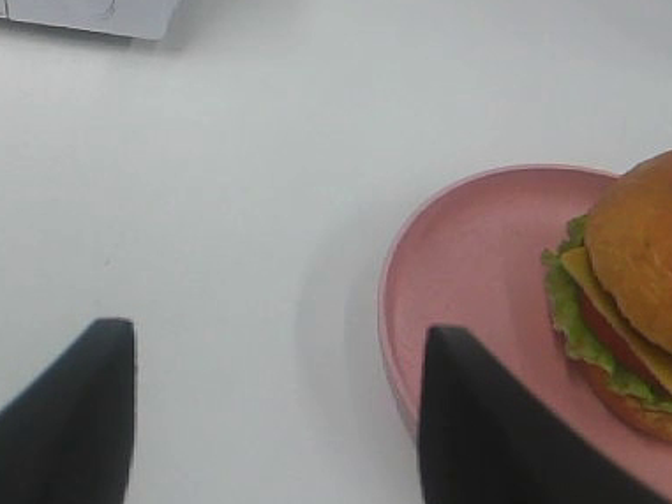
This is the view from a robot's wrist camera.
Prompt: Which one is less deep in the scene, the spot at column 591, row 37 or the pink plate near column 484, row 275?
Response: The pink plate near column 484, row 275.

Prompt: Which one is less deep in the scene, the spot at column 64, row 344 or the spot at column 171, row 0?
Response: The spot at column 64, row 344.

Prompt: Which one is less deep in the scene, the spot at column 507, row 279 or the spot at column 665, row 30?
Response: The spot at column 507, row 279.

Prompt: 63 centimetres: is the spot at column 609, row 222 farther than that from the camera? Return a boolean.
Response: False

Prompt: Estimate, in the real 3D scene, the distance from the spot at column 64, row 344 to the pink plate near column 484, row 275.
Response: 19.6 centimetres.

